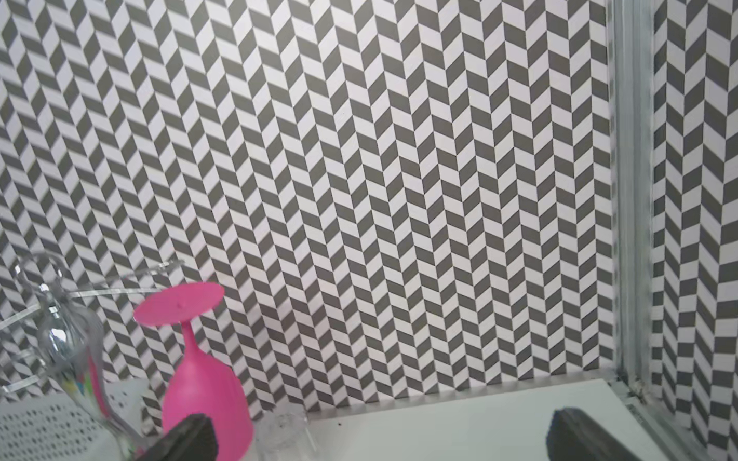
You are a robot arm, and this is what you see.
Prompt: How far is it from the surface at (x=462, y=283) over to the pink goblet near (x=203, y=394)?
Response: 35.4 centimetres.

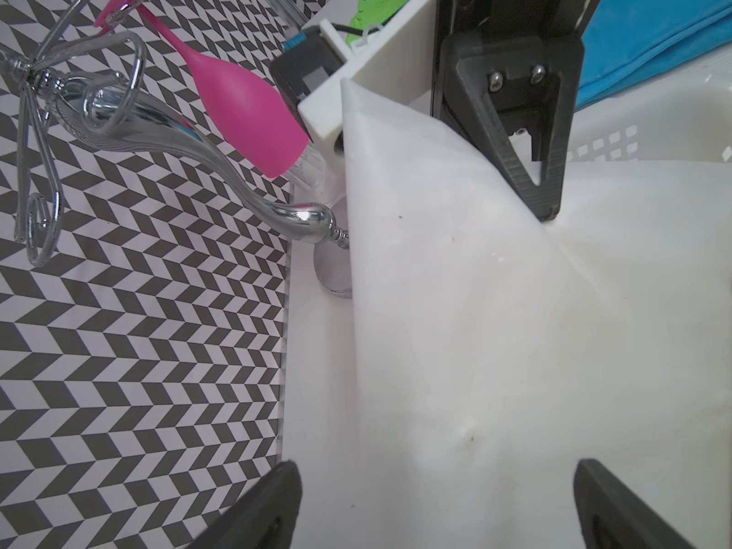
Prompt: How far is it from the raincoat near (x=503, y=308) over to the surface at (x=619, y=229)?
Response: 7.7 centimetres.

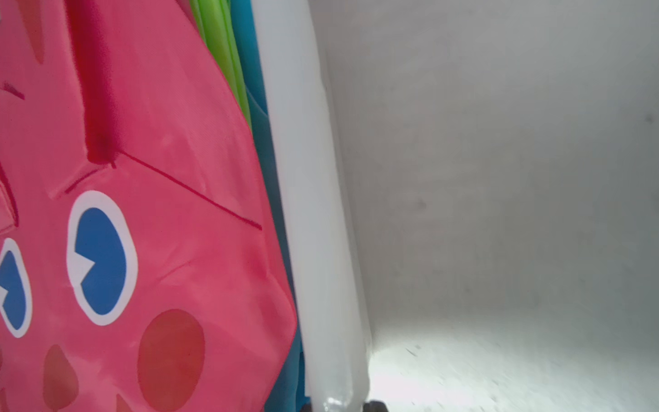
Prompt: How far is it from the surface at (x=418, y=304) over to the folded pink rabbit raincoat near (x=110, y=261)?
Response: 14.9 centimetres.

